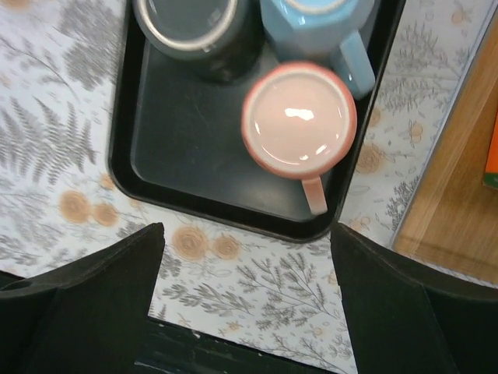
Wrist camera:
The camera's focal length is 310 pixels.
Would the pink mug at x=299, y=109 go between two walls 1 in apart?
no
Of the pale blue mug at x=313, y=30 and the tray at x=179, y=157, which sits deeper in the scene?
The tray is more distant.
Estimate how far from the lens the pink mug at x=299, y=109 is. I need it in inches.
The depth is 8.2 in.
